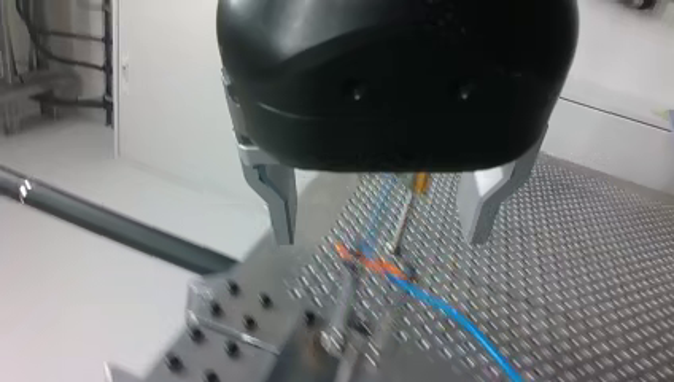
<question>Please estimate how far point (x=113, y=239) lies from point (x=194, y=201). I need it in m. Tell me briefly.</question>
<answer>Looks like 1.30 m.</answer>
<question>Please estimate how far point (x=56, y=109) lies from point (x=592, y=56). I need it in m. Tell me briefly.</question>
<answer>Looks like 2.02 m.</answer>
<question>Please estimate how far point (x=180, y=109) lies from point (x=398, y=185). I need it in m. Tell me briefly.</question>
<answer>Looks like 1.24 m.</answer>
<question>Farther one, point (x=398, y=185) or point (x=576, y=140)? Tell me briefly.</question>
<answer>Looks like point (x=576, y=140).</answer>
